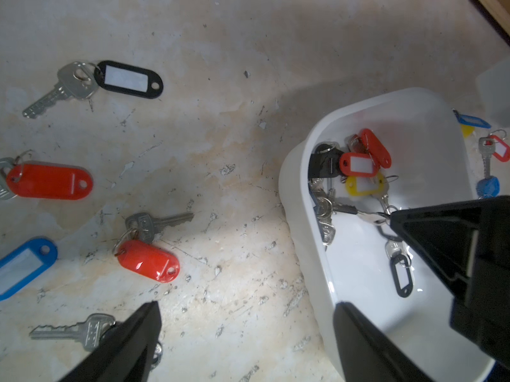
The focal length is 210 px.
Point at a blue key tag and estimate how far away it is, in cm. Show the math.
Pixel: (11, 273)
Edges: (6, 256), (27, 283)
Span in the image = √((27 − 6)² + (283 − 256)²) = 34 px
Actual span ≈ 2.2 cm
Distance from the camera = focal length × actual span ÷ span in the image = 210 × 2.2 ÷ 34 = 13.6 cm
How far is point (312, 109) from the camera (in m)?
0.217
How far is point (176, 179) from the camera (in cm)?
17.9
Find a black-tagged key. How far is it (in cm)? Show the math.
Pixel: (119, 77)
Edges: (125, 93), (132, 65)
Span in the image = √((132 − 125)² + (93 − 65)²) = 29 px
Actual span ≈ 2.2 cm
Distance from the camera = focal length × actual span ÷ span in the image = 210 × 2.2 ÷ 29 = 15.9 cm
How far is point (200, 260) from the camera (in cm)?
18.3
